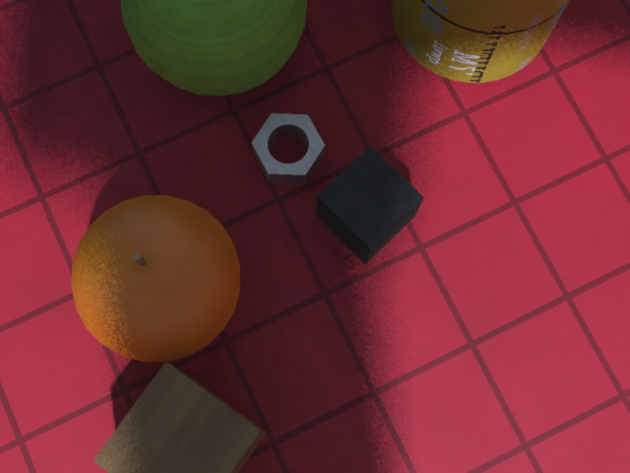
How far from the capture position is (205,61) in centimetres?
31.6

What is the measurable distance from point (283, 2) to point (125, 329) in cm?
13.1

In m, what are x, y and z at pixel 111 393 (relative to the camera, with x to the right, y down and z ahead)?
(-0.079, 0.061, 0.336)

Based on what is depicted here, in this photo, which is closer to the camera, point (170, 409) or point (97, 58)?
point (170, 409)

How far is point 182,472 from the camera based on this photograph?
290 mm

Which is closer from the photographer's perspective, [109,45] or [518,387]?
[518,387]

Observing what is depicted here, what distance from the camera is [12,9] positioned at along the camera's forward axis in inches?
14.72

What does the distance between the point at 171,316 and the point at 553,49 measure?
20.2cm

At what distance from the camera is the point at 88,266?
29.6 centimetres

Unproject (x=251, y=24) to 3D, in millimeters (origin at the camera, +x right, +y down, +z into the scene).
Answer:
(-23, -77, 311)

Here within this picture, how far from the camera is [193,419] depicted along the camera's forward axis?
294 mm

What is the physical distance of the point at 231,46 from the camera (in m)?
0.31

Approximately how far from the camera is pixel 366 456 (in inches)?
13.02

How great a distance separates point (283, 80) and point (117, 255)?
0.12 metres

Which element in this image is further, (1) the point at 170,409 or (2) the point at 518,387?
(2) the point at 518,387

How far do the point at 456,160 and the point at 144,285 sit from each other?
14.4 centimetres

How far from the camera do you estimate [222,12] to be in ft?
1.00

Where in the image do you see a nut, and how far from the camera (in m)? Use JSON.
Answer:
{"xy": [283, 129], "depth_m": 0.353}
